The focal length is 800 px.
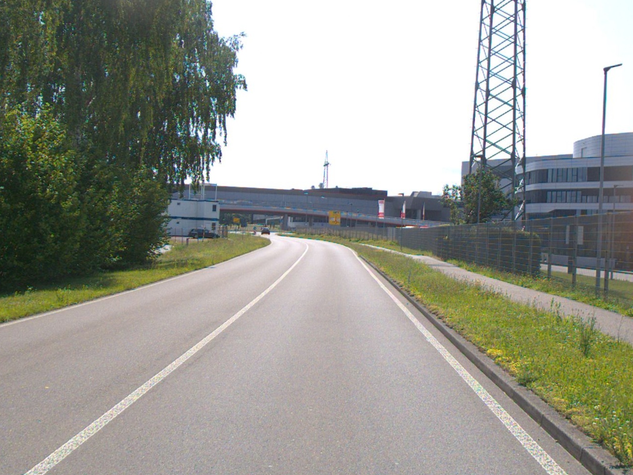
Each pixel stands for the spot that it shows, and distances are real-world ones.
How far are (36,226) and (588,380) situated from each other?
15.3 m

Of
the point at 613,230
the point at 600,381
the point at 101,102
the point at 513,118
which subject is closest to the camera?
the point at 600,381

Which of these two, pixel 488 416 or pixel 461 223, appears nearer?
pixel 488 416

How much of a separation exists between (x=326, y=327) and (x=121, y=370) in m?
4.53

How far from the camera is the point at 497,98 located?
6088cm

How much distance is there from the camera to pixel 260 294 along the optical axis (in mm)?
19093

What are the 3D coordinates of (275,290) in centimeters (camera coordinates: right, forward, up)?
(-103, 2009, -129)

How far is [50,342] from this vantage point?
35.4 ft

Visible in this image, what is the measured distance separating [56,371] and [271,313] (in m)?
6.59

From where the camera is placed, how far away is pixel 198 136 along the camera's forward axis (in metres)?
40.4

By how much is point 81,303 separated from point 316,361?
8822 millimetres

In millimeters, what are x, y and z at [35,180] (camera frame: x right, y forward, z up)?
(-6709, 19107, 1300)

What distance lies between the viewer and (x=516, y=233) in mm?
27665

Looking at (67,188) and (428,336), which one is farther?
(67,188)

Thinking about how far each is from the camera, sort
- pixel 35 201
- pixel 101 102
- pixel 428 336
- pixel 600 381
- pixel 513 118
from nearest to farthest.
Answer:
pixel 600 381 < pixel 428 336 < pixel 35 201 < pixel 101 102 < pixel 513 118

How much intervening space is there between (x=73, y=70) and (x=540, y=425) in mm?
21783

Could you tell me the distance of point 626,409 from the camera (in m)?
5.76

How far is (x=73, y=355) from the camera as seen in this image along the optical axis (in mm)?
9633

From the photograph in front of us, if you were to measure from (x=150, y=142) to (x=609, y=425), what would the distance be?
3122 cm

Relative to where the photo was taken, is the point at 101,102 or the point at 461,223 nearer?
the point at 101,102

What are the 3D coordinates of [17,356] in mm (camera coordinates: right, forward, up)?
(-3542, 9535, -1345)

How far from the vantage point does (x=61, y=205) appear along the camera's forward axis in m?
20.7

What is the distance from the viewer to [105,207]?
24.2 meters
